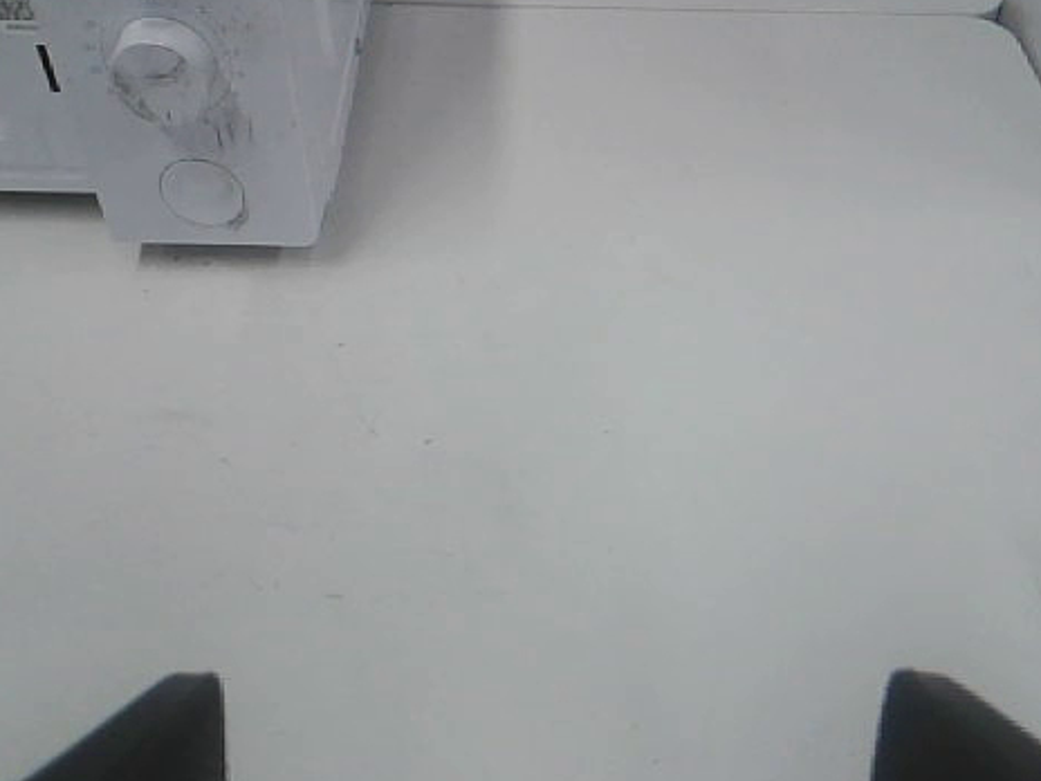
measured depth of the round button at x=203, y=191:
19 in
the microwave depth from viewpoint:
17 in
